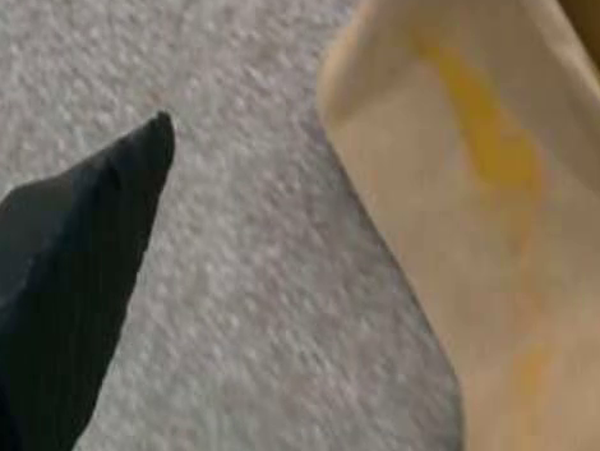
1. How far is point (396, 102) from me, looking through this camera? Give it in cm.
17.0cm from the camera.
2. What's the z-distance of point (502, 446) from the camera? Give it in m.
Depth: 0.163m.
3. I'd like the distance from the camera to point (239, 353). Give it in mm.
Maybe 174mm.
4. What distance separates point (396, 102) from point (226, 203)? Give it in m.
Close to 0.052m.
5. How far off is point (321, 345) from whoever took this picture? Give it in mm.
It's about 175mm away.
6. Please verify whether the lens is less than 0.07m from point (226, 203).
No
